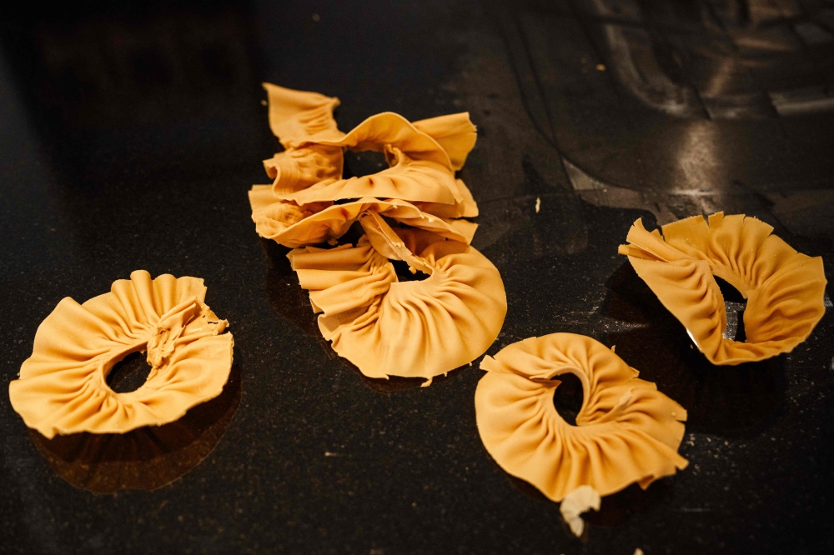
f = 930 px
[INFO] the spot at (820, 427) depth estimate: 10.3 in
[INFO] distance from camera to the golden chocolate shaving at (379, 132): 12.0 in
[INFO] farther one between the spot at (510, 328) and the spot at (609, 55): the spot at (609, 55)
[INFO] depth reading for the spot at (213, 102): 14.6 in
